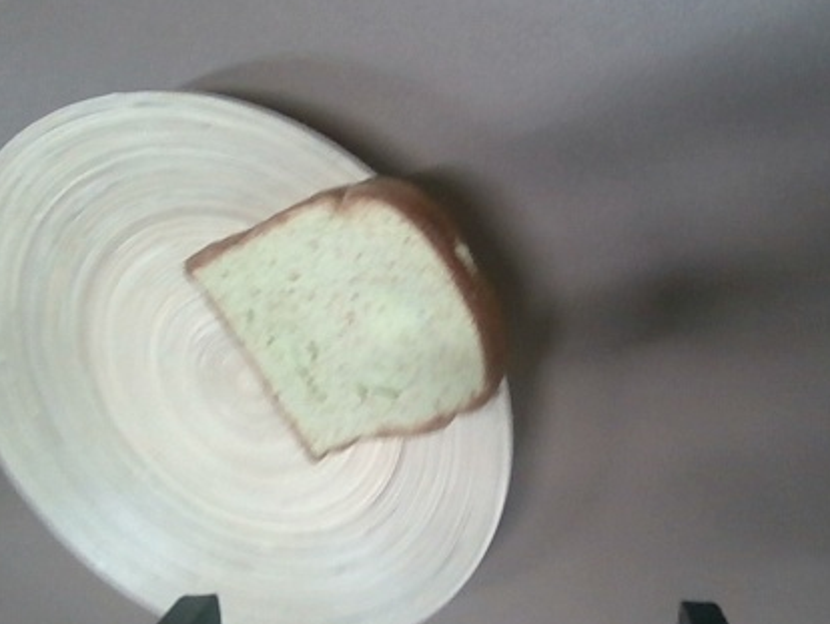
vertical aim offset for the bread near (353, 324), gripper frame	4.4cm up
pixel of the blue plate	Not in the image
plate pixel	(125, 356)
